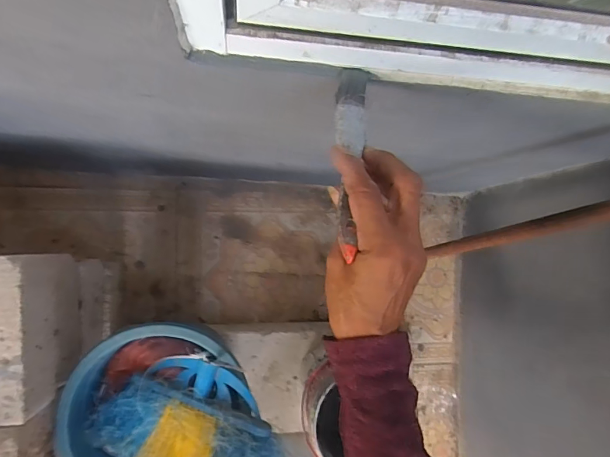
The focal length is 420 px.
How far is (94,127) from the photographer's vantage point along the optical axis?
53.1 cm

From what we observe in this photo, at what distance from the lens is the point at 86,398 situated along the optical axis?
584 mm

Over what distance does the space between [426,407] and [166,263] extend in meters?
0.691

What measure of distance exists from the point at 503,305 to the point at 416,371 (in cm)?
28.7

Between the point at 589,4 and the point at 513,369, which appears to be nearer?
the point at 589,4

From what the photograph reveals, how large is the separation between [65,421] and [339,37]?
584 mm

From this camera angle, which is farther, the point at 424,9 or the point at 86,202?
the point at 86,202

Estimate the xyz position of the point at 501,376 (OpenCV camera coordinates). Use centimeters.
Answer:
(39.1, 29.6, 83.3)

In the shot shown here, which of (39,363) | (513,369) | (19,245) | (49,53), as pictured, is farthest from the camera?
(19,245)

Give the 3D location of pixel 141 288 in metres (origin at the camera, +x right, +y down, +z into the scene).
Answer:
(-0.357, 0.131, 0.909)

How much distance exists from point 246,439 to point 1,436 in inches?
11.24

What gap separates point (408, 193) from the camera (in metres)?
0.291

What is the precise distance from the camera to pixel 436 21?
30.1cm

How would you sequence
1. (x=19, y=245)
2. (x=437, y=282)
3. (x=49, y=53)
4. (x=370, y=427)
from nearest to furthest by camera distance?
(x=370, y=427) < (x=49, y=53) < (x=19, y=245) < (x=437, y=282)

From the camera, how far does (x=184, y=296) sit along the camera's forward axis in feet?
3.013

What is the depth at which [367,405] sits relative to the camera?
285 millimetres

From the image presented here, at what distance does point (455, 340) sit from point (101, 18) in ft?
3.119

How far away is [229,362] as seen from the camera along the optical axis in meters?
0.586

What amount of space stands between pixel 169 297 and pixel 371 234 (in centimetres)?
73.9

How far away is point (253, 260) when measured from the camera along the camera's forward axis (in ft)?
3.119

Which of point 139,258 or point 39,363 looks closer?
point 39,363

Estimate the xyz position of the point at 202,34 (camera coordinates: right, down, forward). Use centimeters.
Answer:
(-7.8, -14.8, 31.7)

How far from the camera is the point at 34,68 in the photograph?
1.202 feet
